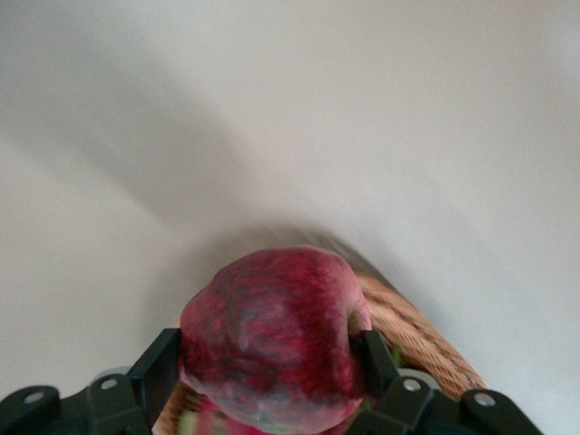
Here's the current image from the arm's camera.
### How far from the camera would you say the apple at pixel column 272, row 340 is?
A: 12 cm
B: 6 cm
A: 12 cm

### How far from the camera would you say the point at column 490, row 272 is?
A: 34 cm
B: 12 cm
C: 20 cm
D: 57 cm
A: 34 cm

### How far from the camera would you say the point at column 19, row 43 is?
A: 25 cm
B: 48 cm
A: 25 cm

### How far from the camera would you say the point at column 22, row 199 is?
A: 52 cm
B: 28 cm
B: 28 cm

